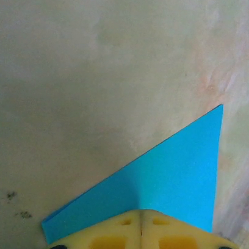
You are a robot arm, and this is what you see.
Give the distance from the end effector fingertips to the paper at (175,174). [mm] Answer: 22 mm
